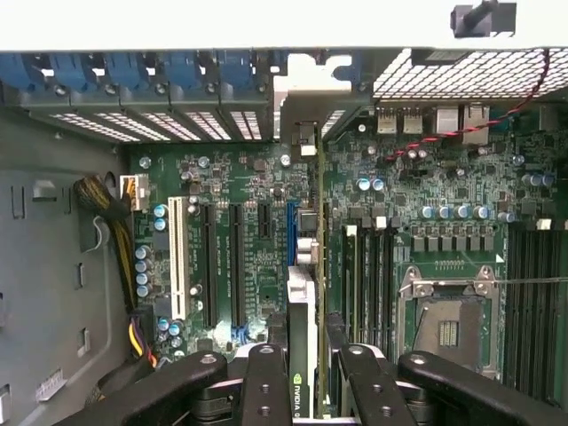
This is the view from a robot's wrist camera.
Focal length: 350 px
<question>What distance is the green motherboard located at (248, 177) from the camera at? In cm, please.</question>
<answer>25.1 cm</answer>
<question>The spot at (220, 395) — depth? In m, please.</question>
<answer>0.093 m</answer>
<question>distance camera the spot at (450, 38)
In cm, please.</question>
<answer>10.2 cm</answer>
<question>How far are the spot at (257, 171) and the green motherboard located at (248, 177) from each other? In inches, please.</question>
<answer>0.3 in</answer>
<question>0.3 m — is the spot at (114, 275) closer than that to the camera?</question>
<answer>Yes</answer>
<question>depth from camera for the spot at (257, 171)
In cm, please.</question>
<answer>25.1 cm</answer>
